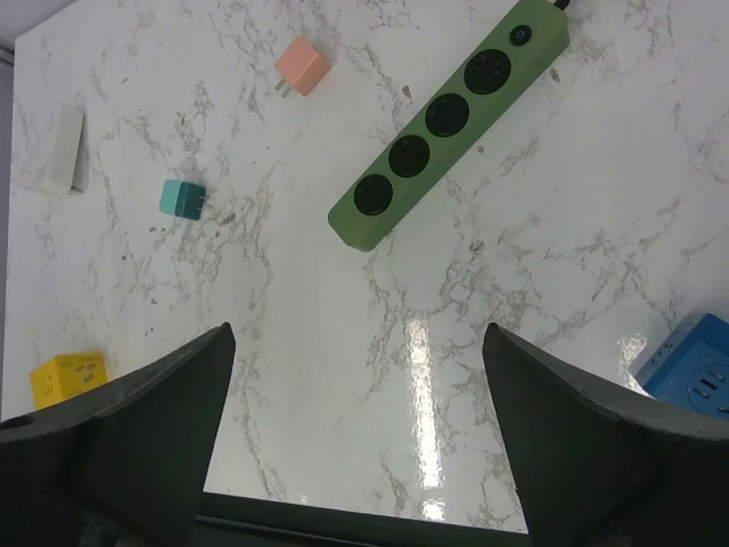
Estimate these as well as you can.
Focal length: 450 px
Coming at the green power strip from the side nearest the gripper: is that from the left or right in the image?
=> left
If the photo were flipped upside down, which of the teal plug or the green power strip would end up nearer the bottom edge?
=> the green power strip
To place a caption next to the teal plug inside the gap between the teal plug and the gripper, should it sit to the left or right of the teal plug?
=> right
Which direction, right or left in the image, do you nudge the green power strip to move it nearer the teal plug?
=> left
